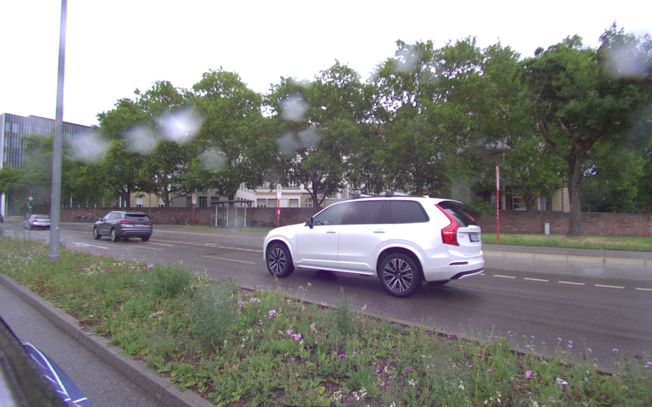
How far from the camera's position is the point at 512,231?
481cm

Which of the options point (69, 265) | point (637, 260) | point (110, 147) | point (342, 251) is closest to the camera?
point (342, 251)

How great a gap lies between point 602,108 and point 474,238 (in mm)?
15214

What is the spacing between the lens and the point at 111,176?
4026cm

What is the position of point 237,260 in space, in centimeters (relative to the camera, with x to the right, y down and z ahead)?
(-270, 185, 1101)

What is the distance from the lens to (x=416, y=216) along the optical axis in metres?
5.74

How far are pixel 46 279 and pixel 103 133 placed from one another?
1547 inches

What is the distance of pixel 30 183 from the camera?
180ft

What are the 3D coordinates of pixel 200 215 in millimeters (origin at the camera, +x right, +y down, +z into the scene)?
(-14953, 1542, 41965)

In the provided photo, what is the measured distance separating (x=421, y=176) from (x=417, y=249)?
105 feet

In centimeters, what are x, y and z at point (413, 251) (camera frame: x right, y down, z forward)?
(152, 80, 559)

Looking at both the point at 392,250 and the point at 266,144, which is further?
the point at 266,144

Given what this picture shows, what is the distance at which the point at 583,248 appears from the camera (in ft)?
45.0

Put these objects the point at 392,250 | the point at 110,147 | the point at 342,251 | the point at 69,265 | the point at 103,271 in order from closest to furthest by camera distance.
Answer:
the point at 392,250
the point at 342,251
the point at 103,271
the point at 69,265
the point at 110,147

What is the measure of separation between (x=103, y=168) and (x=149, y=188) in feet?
20.9

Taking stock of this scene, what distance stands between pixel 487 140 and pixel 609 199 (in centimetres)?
4323

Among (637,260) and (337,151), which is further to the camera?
(337,151)

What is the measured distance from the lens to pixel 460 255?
515cm

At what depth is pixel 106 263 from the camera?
26.6 feet

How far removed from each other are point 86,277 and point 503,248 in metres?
7.29

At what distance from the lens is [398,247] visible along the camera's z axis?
576cm

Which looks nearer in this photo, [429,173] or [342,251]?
[342,251]

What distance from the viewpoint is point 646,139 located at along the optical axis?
15591 mm
